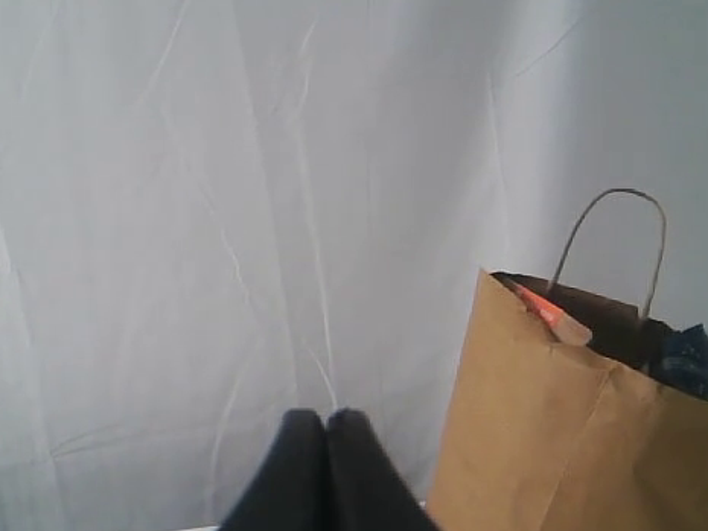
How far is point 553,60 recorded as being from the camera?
2.696 ft

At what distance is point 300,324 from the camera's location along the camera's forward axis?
31.99 inches

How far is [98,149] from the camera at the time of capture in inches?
29.33

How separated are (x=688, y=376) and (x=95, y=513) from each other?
63.0cm

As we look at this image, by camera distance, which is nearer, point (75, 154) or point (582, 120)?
point (75, 154)

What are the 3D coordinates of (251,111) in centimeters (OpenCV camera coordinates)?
(-10.5, -15.8, 76.6)

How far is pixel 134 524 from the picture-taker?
81.6cm

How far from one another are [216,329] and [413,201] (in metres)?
0.253

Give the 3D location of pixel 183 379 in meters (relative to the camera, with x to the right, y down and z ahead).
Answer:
(-0.183, 0.123, 0.799)

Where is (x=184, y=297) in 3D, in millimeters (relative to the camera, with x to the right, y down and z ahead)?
(-179, 34, 785)

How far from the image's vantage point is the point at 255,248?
791 millimetres

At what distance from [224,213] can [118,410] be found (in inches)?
9.43

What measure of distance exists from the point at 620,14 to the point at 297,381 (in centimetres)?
52.7

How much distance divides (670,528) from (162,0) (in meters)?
0.623

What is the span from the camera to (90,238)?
75.8 centimetres

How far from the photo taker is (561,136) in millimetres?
837

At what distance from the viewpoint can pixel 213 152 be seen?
76.6cm

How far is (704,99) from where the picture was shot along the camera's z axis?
0.861 m

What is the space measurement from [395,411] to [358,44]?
40.0 centimetres

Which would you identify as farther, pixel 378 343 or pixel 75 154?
pixel 378 343
